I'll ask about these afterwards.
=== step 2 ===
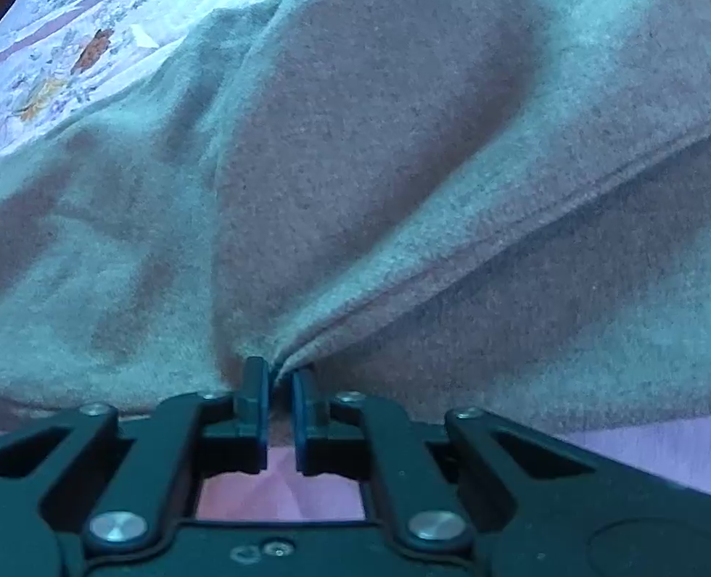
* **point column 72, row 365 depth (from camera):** 18.7 cm
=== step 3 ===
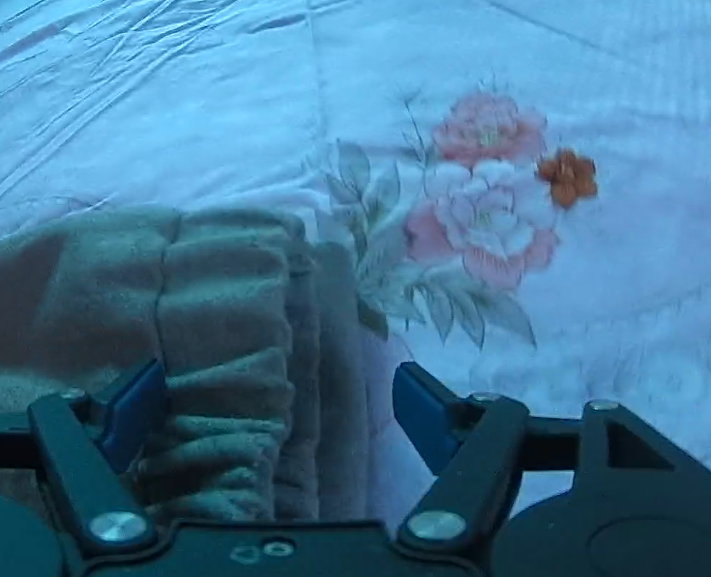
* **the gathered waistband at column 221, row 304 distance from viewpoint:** 13.7 cm
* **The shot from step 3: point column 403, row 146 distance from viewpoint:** 26.1 cm
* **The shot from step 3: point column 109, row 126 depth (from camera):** 33.8 cm
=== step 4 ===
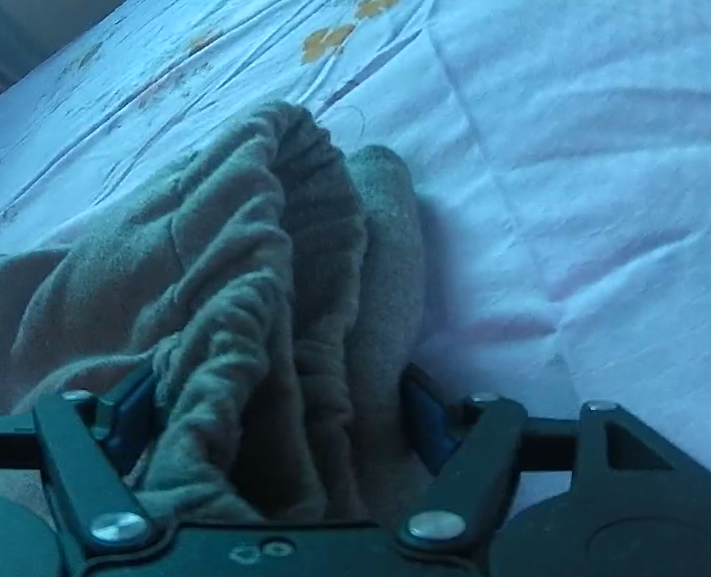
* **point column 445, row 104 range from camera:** 22.2 cm
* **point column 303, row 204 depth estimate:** 14.6 cm
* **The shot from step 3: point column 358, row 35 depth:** 33.1 cm
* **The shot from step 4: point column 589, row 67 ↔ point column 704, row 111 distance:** 5.4 cm
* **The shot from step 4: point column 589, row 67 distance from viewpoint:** 18.9 cm
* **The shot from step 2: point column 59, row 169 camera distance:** 27.3 cm
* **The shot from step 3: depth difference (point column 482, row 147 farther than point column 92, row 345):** 9.7 cm
